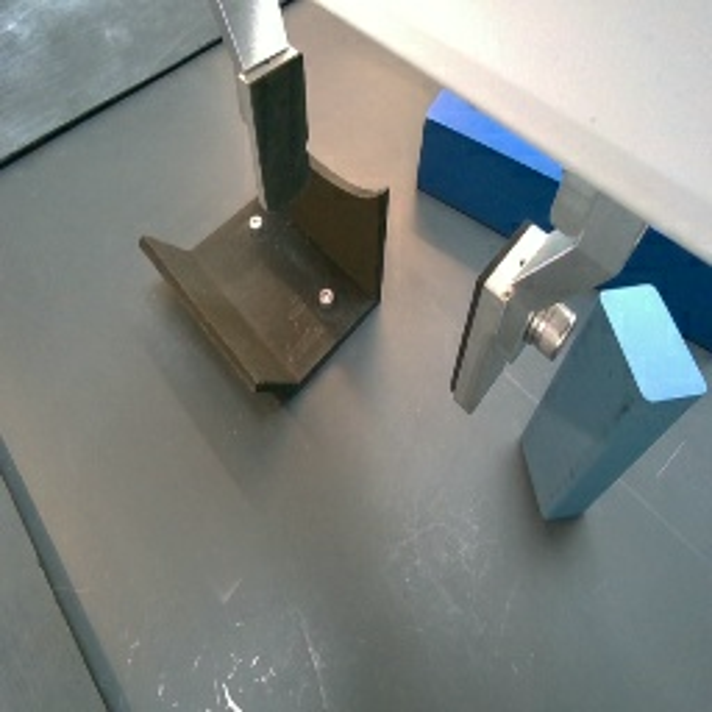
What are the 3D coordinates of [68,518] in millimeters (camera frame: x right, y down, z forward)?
(-156, 68, 239)

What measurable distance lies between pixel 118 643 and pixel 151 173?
27.2cm

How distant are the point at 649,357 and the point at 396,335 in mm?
152

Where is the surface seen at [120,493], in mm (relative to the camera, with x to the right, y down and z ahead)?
(-129, 59, 246)

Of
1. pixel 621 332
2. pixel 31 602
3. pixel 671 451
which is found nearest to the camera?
pixel 621 332

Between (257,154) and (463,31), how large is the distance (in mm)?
97

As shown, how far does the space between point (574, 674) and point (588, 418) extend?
9.7 cm

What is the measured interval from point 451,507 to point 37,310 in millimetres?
295

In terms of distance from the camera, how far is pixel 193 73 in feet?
1.393

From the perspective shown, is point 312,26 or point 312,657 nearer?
point 312,657

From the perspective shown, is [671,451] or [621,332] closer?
[621,332]

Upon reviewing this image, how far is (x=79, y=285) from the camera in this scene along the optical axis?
310mm

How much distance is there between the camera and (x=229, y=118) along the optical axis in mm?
394

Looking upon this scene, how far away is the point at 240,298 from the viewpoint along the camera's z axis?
0.973 feet

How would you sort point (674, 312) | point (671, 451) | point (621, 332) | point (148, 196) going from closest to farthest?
point (621, 332) → point (671, 451) → point (674, 312) → point (148, 196)

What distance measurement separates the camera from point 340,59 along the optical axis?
435 millimetres

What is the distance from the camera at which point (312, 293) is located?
299 mm

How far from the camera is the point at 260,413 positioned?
0.878 feet

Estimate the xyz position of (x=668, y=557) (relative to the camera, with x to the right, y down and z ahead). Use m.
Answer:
(0.173, 0.082, 0.231)

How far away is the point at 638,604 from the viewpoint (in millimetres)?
222

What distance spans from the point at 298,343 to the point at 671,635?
233mm

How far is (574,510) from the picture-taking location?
0.234 m

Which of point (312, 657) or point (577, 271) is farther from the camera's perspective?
point (312, 657)
